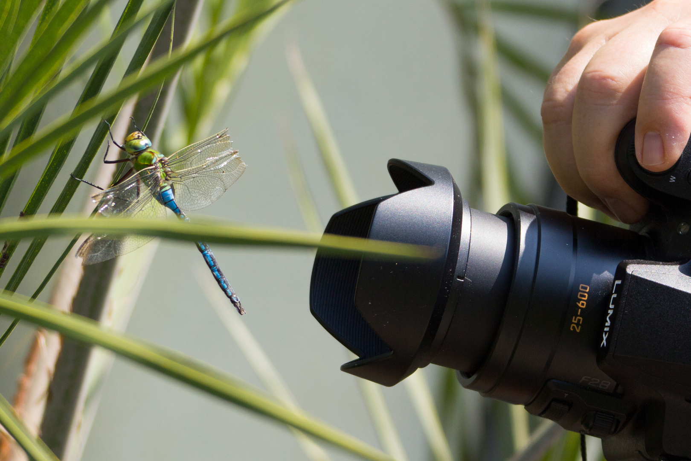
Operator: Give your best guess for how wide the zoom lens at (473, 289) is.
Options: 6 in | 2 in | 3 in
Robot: 3 in
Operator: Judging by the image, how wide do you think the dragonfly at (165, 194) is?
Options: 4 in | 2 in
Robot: 4 in
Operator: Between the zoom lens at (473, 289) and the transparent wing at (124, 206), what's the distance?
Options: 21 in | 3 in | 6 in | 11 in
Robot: 6 in
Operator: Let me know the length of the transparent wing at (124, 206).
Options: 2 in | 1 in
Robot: 2 in
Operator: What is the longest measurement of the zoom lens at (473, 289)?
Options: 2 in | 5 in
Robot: 5 in
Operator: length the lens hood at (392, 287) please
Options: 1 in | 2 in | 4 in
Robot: 4 in
